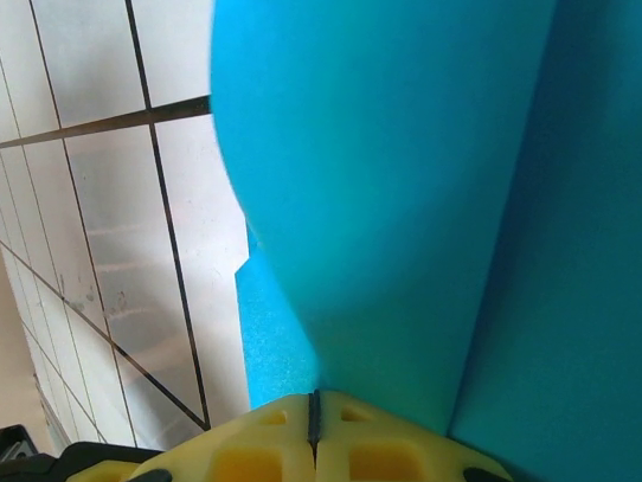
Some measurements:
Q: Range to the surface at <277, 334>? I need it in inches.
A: 3.9 inches
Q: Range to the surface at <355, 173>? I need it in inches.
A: 2.8 inches
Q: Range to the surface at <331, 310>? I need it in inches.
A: 3.3 inches
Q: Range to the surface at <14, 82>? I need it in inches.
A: 9.7 inches
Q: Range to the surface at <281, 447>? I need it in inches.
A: 2.7 inches
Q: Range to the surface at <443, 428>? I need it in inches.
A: 2.9 inches
